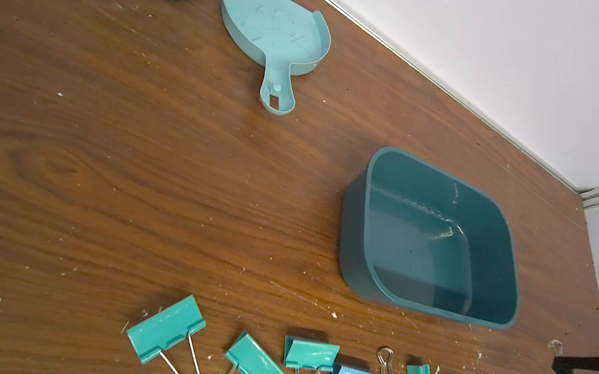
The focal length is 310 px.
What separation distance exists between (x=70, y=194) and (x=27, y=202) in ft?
0.09

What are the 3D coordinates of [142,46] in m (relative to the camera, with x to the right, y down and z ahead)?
(-0.156, -0.131, 0.326)

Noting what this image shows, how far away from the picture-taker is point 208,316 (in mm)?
266

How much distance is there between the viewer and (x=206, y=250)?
28.5cm

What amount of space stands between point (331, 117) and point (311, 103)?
0.03m

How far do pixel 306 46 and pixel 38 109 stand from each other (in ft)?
0.98

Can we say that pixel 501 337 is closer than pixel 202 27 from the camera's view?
No

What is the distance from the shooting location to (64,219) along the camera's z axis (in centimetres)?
24.6

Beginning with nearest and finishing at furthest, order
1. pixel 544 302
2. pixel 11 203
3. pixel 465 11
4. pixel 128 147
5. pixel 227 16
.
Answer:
1. pixel 11 203
2. pixel 128 147
3. pixel 227 16
4. pixel 465 11
5. pixel 544 302

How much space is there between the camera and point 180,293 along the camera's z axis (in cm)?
26.3

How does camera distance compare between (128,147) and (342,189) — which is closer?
(128,147)

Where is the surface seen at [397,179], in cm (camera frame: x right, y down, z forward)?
(12.9, -0.7, 39.7)

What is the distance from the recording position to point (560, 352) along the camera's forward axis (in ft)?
1.61

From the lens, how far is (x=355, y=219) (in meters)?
0.32

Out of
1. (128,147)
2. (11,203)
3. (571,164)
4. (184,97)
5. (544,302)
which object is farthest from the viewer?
(571,164)

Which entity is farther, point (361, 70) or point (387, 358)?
point (361, 70)

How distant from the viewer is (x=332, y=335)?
31.1 cm

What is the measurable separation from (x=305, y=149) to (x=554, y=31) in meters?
0.43

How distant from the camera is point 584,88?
534 millimetres

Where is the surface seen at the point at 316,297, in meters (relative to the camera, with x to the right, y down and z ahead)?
(0.018, 0.111, 0.317)

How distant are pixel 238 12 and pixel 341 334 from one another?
373 millimetres

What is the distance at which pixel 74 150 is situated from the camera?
0.27 metres

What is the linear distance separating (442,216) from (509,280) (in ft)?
0.38
